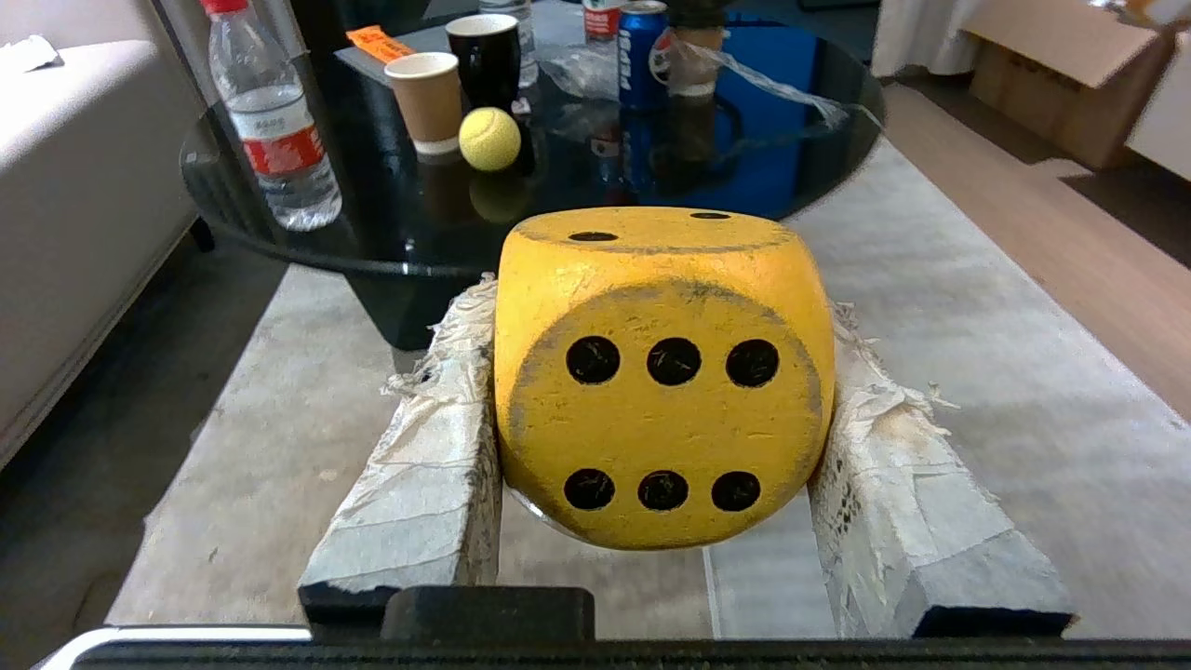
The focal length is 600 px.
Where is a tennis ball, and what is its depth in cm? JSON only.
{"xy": [489, 136], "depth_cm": 62.1}
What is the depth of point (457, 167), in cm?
68.0
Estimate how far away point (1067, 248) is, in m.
1.237
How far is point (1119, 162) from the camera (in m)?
1.451
